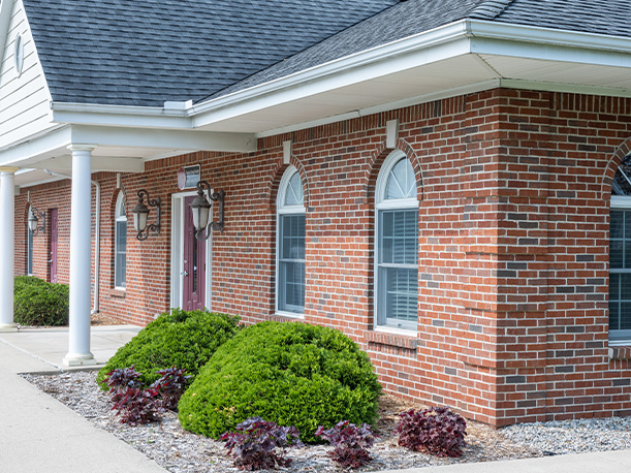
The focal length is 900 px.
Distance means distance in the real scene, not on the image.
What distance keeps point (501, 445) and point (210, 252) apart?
7.14 m

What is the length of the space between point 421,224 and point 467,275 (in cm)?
88

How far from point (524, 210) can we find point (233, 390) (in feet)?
9.70

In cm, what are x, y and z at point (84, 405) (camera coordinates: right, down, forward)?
(-226, 165, 877)

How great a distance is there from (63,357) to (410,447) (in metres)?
6.29

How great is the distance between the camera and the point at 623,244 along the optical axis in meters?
8.57

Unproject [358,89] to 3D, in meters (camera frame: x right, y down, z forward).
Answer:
(0.40, -1.36, 8.36)

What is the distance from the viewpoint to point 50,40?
11.9 m

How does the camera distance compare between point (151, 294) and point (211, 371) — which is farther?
point (151, 294)

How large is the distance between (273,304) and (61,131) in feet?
11.5

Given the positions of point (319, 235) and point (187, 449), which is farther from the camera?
point (319, 235)

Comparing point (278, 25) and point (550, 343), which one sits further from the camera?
point (278, 25)

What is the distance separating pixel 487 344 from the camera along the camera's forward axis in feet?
25.8

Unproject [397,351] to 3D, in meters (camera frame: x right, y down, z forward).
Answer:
(0.82, 1.16, 9.13)

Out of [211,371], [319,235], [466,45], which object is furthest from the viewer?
[319,235]

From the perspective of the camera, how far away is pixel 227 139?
1189 cm

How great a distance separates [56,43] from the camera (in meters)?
11.9

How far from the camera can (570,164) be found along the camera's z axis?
26.7 feet

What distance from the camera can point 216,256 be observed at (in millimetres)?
13194

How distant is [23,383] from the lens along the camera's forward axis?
9.96 meters

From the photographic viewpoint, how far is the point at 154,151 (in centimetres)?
1404

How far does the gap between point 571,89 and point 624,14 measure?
2.71ft

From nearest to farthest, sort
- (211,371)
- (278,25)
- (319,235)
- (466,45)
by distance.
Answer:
(466,45) → (211,371) → (319,235) → (278,25)
